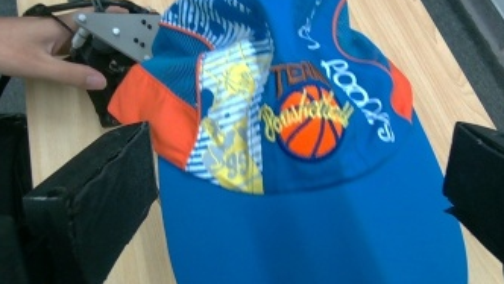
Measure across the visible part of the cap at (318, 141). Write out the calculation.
True size ≈ 14.3 cm
Opposite edges: (161, 197), (411, 108)
Size in pixels = √((411 − 161)² + (197 − 108)²) = 265 px
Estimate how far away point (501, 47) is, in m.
1.370
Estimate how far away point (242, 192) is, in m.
0.150
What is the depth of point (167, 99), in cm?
18.4
